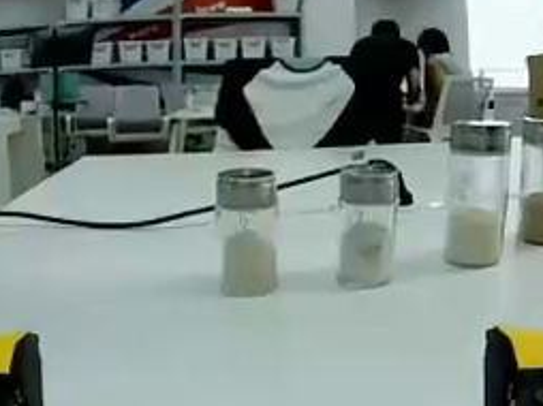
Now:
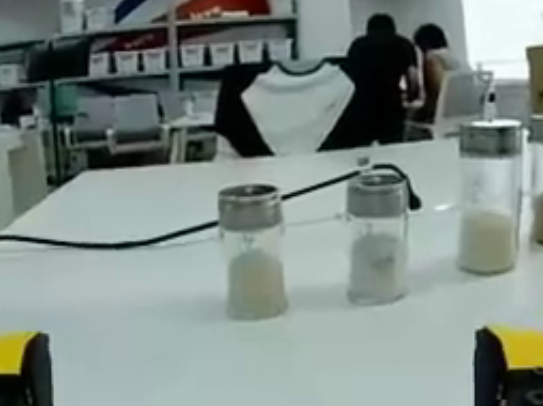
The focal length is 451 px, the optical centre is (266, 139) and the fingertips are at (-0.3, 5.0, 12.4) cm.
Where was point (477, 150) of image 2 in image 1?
[468, 147]
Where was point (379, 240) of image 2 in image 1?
[369, 229]
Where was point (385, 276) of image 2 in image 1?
[373, 263]
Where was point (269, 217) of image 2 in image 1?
[265, 198]
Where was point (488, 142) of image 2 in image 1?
[478, 139]
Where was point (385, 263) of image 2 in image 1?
[373, 251]
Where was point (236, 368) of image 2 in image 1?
[226, 341]
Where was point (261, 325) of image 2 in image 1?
[253, 303]
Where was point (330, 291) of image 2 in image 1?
[320, 275]
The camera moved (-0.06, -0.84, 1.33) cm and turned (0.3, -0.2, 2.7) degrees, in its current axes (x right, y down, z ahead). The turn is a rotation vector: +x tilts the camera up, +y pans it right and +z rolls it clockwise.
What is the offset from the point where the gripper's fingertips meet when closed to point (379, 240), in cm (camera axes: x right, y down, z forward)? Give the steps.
Same point in image 1: (369, 229)
Lens distortion: too large to triangulate
Depth by eye ~ 30.3 cm
Right of the camera ~ 7.9 cm
Down from the camera ~ 7.1 cm
From the fingertips = (right, down, depth) - fingertips = (7.9, 7.1, 30.3) - (-0.3, 5.0, 12.4) = (8.2, 2.1, 17.9) cm
Between the fingers? no
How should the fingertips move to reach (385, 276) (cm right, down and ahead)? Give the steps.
Same point in image 1: (373, 263)
Lens distortion: too large to triangulate
Depth by eye ~ 30.5 cm
Right of the camera ~ 8.5 cm
Down from the camera ~ 9.9 cm
From the fingertips = (right, down, depth) - fingertips = (8.5, 9.9, 30.5) - (-0.3, 5.0, 12.4) = (8.8, 4.9, 18.1) cm
Between the fingers? no
